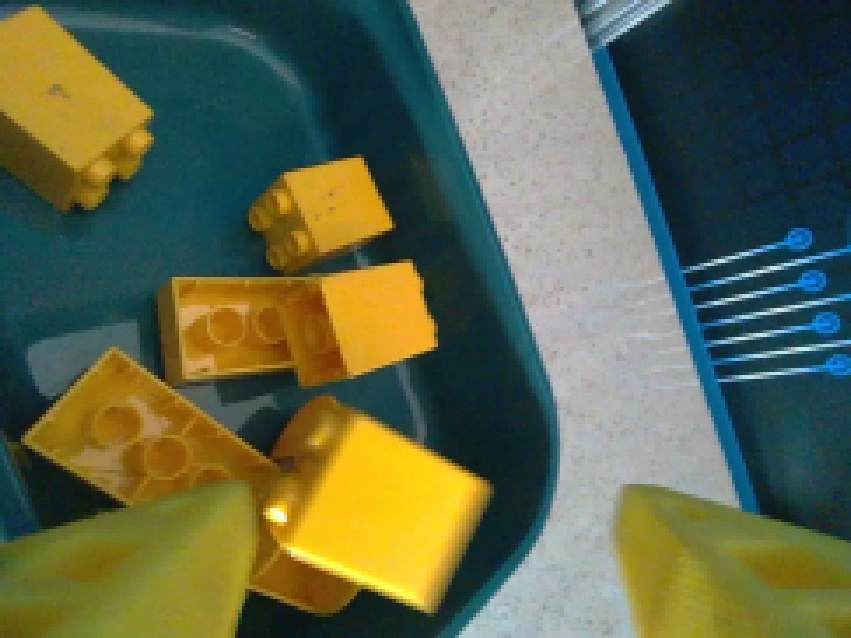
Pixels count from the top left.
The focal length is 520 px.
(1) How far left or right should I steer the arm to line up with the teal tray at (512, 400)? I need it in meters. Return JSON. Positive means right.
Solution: {"right_m": 0.032}
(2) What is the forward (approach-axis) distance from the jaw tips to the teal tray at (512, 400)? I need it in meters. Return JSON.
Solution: {"value_m": 0.105}
